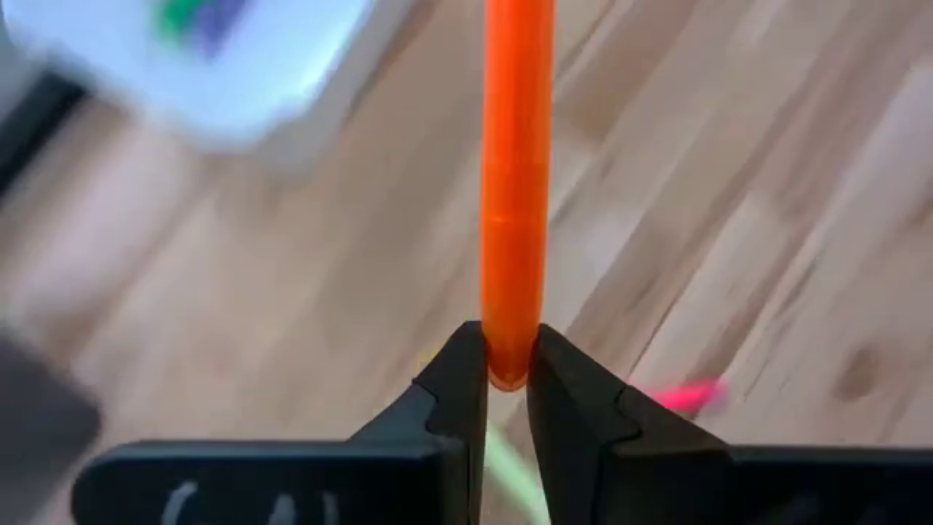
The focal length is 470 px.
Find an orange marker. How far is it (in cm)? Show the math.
Location: (516, 190)
Edge pixels: (482, 194), (547, 196)
Span in pixels = √((547 - 482)² + (196 - 194)²) = 65 px
Actual span ≈ 1.2 cm
Depth = focal length × actual span / span in pixels = 470 × 1.2 / 65 = 8.7 cm
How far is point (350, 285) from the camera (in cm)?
27.5
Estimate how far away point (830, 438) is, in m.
0.265
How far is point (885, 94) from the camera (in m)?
0.292
